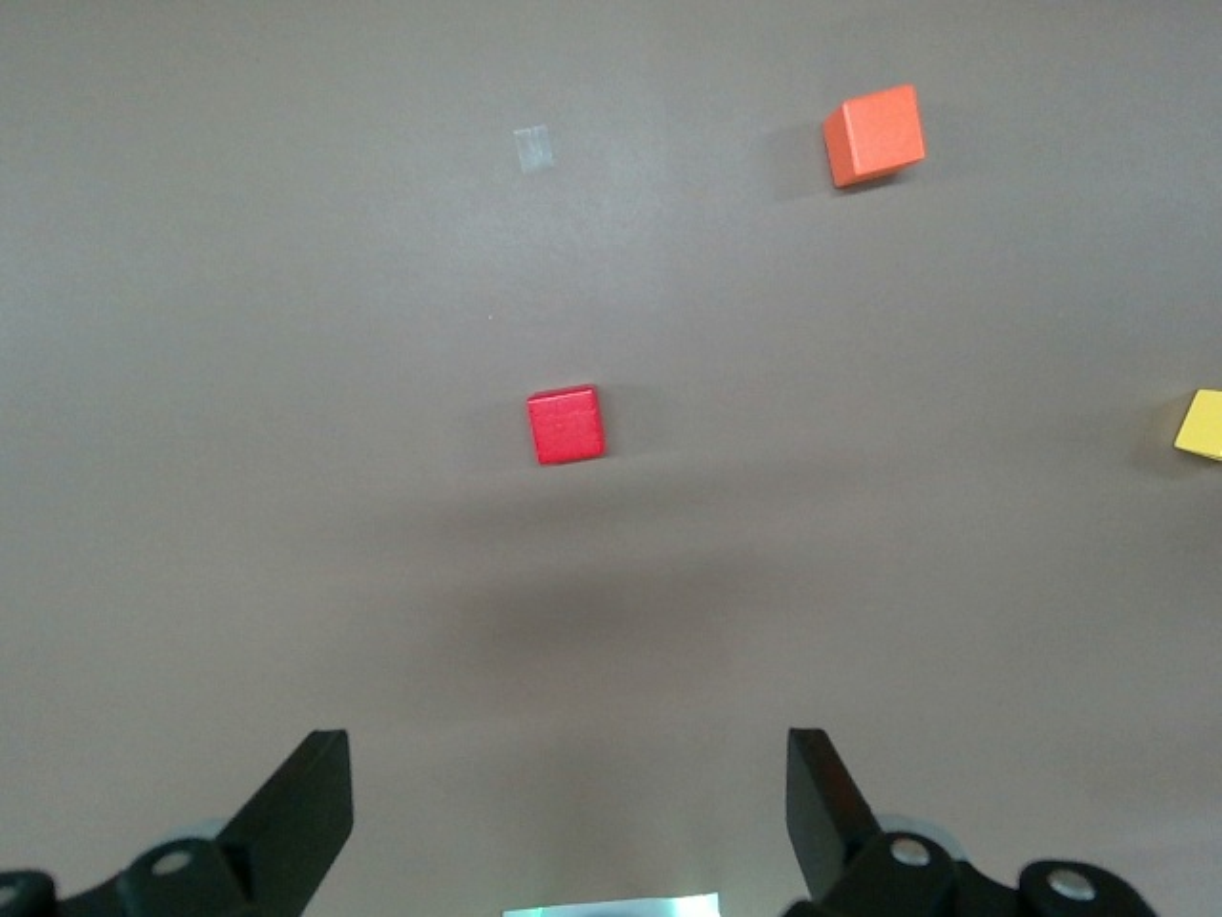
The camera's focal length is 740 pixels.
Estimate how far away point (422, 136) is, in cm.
53.5
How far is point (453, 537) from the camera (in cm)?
59.4
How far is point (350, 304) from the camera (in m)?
0.56
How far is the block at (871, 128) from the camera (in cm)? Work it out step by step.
Physical size ≈ 5.4 cm
Endpoints: (863, 95), (884, 175)
Size in pixels = √((884 - 863)² + (175 - 95)²) = 83 px
Depth = focal length · physical size / size in pixels = 740 · 5.4 / 83 = 48.1 cm
